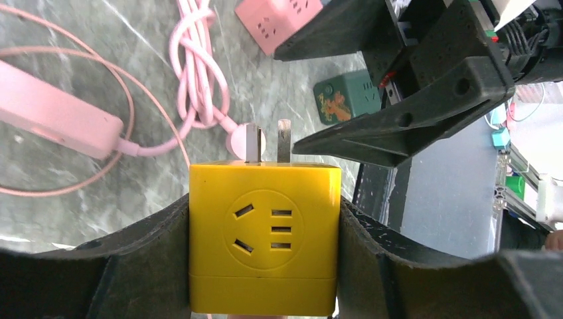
**How far from the camera would you say the point at (283, 208) is in m? Reply in plain English.**
It's 0.106 m away.

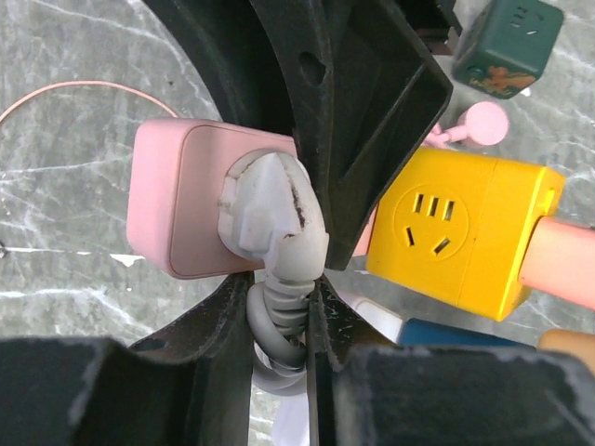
**How far from the camera would you say the point at (430, 156) is in m? Reply in plain English.**
It's 0.157 m away.

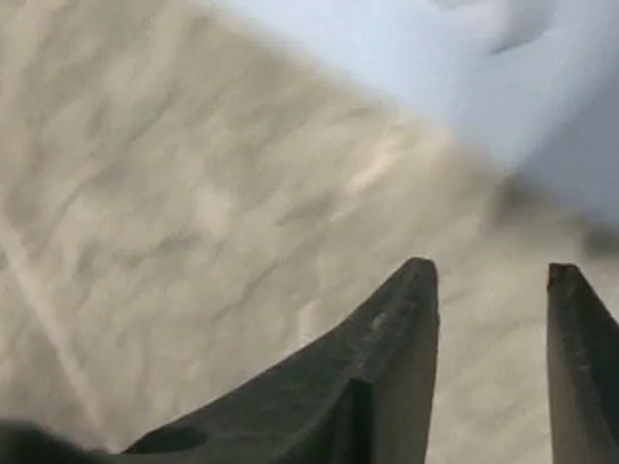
**How far from the camera would you say the point at (439, 41) is in m? Reply in plain English.**
It's 0.118 m away.

